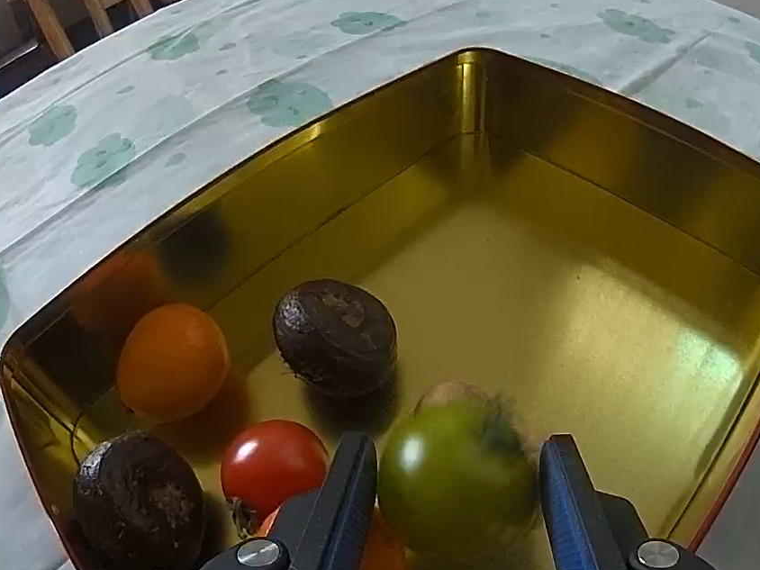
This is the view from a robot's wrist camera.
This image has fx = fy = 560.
The dark brown round fruit at (334, 333) has a width of 4 centimetres.
Judging by eye, the green tomato at (454, 472) is 10 centimetres from the camera.
